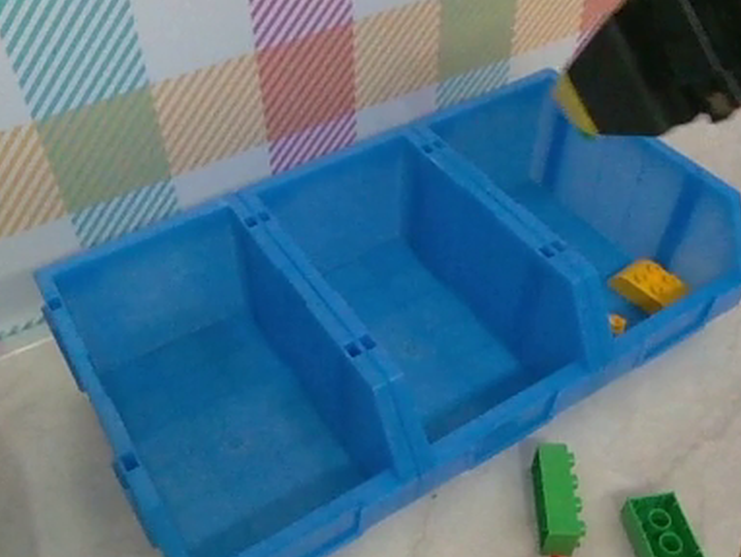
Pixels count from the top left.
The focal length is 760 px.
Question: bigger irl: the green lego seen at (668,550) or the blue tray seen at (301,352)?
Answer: blue tray

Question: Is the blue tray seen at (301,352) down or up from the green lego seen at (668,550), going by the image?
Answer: up

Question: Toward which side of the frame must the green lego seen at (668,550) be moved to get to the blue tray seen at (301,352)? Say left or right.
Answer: left

